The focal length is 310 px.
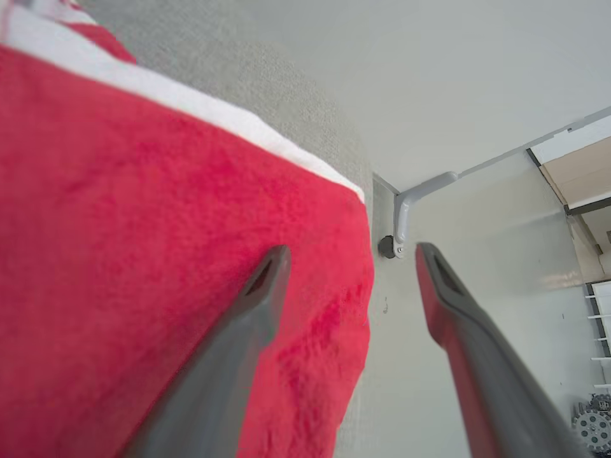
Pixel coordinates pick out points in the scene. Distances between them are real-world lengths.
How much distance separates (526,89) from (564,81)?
66 millimetres

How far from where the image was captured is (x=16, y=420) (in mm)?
85

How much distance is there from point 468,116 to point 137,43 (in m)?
0.643

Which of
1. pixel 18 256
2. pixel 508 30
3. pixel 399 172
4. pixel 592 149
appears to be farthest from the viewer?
pixel 592 149

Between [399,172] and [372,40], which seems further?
[399,172]

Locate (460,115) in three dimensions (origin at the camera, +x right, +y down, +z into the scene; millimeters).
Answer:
(325, -239, 625)

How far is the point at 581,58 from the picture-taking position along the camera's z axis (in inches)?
18.77

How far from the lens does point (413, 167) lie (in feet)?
2.568

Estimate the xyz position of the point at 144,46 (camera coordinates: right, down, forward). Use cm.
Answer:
(-8.4, -9.5, 16.8)

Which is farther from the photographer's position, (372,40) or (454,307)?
(372,40)

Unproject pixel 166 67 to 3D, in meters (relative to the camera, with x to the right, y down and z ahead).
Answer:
(-0.074, -0.086, 0.173)

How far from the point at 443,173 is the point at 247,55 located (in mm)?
684

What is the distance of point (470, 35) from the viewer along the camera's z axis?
1.614 ft

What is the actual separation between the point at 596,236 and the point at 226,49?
4.817 meters

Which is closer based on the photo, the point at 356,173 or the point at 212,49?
the point at 212,49

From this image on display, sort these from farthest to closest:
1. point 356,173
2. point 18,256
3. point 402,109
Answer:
point 402,109 > point 356,173 > point 18,256

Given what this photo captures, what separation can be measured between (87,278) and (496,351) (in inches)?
4.50

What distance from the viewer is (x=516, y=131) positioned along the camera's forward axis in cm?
63.1

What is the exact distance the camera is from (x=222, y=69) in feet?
0.665

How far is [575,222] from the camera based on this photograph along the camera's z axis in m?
3.286

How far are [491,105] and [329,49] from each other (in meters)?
0.339

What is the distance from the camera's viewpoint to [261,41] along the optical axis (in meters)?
0.241

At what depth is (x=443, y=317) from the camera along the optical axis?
0.260 ft
